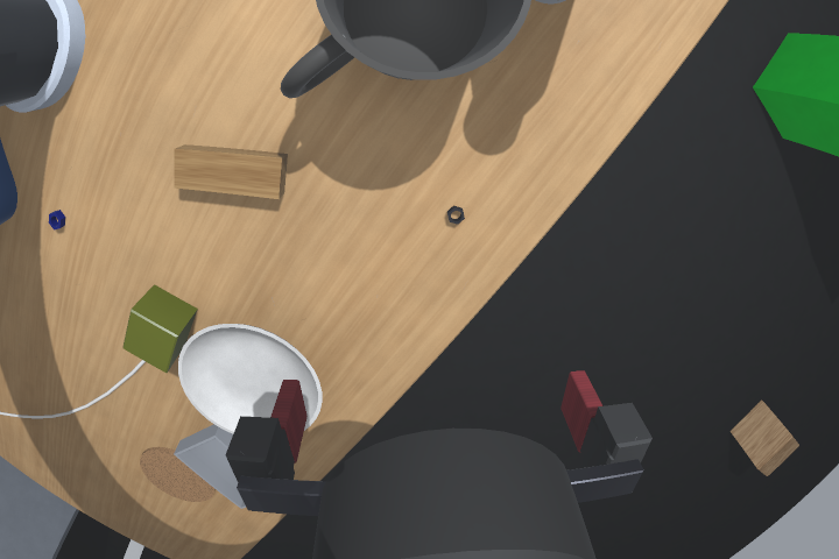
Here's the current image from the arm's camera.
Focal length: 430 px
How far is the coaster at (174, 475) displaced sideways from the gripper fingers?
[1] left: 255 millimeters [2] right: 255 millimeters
1
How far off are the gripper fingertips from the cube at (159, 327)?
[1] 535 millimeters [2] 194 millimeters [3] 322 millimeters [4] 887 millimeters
2
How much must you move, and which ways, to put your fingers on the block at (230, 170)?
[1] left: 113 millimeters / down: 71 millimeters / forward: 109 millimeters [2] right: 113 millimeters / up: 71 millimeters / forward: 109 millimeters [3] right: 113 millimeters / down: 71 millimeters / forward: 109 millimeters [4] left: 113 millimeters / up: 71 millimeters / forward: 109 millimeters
4
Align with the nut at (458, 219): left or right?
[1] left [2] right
2
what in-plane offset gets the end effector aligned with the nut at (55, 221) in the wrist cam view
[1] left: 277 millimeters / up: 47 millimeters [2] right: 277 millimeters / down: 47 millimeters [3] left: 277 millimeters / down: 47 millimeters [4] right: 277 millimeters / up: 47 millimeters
1
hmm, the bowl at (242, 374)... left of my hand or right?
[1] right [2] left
2
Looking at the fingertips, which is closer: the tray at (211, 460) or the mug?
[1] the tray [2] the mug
2
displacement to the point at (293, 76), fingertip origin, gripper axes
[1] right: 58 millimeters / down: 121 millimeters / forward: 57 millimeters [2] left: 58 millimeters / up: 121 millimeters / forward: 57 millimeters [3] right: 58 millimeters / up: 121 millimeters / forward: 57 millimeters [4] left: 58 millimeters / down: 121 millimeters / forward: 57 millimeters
2
